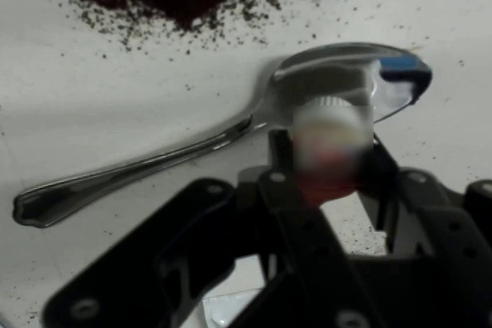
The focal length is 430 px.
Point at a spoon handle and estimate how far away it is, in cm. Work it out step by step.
Location: (51, 201)
Opposite edges: (13, 216), (227, 144)
Size in the image = sqrt((227 - 13)^2 + (216 - 144)^2) = 226 px
Actual size: about 10.9 cm
Depth = focal length * actual size / size in the image = 430 * 10.9 / 226 = 20.7 cm
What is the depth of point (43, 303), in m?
0.24
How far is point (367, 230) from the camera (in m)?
0.23
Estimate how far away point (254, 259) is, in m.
0.24
